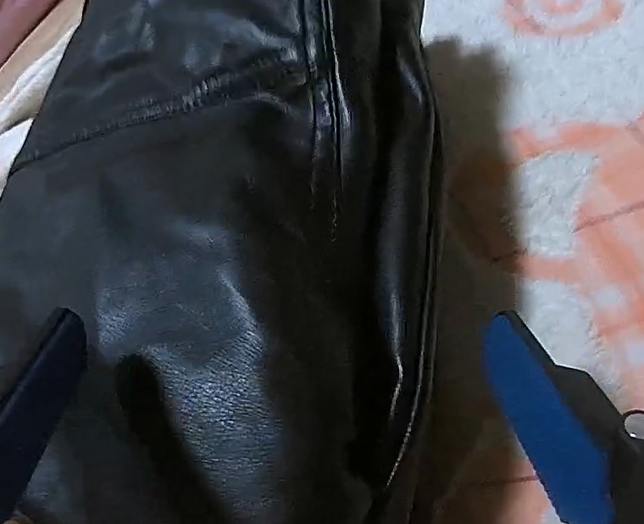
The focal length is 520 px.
Operator: How far is the spot at <310, 116> from me, looking through this camera in centimetres? Just the number.
Robot: 15.5
Operator: From where the camera sits, does the spot at <370, 141> lie nearer than the spot at <455, 170>?
Robot: yes
Operator: Work out how far the spot at <223, 289> is from the camera's viewpoint. I need it in centimetres. Just the number.
Robot: 13.4
Operator: Which of the spot at <626, 198> and the spot at <71, 510> is at the greater distance from the camera?
Robot: spot at <626, 198>
Operator: For this image, determine the depth of the spot at <431, 236>. I need it in centimetres. Just the number.
Robot: 15.3
Operator: Any idea how far the spot at <431, 236> is from the spot at <455, 170> in centimetres? Just the number.
Robot: 6.2
